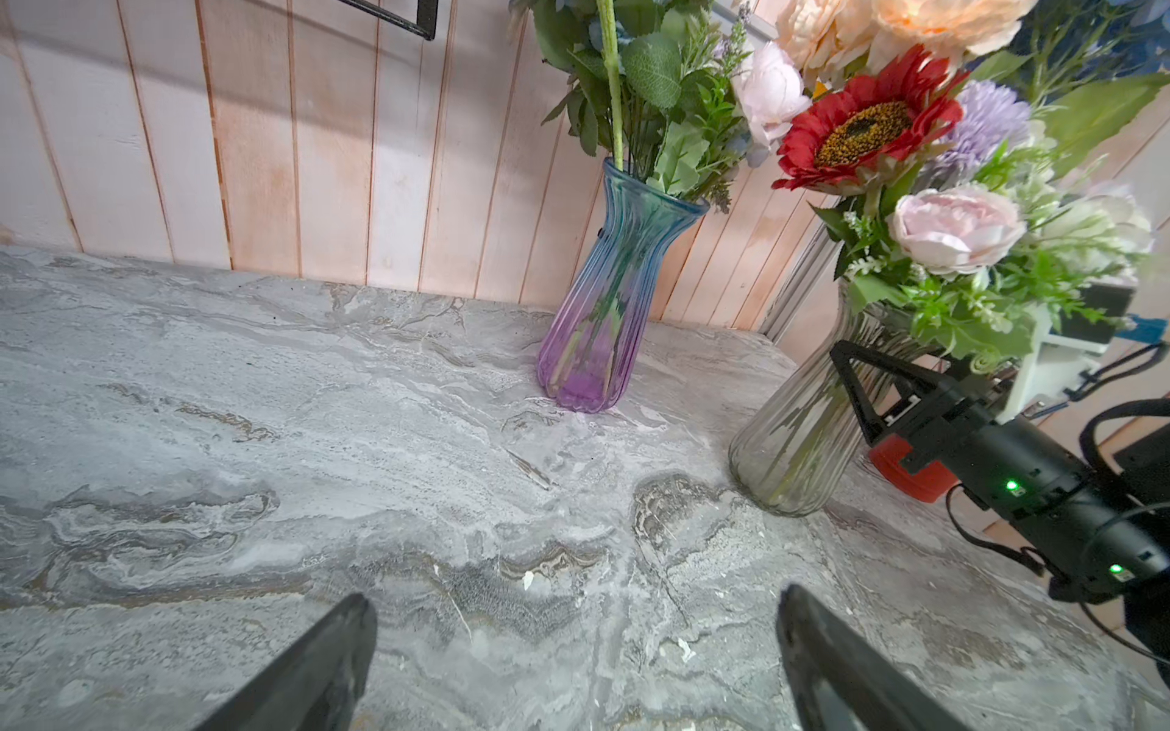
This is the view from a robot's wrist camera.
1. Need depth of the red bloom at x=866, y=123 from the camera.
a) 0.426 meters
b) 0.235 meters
b)
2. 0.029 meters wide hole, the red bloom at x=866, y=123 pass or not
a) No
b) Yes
a)
